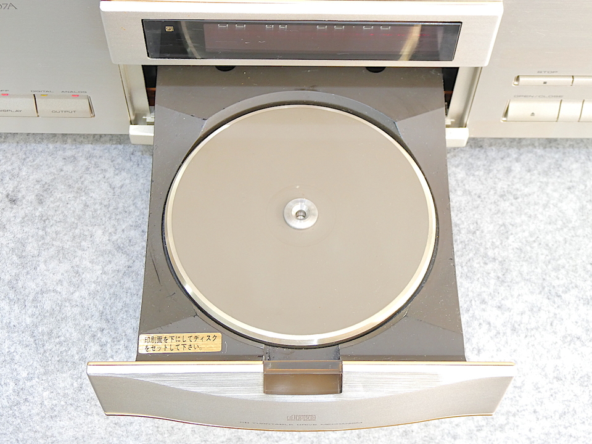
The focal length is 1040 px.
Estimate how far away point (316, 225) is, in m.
0.45
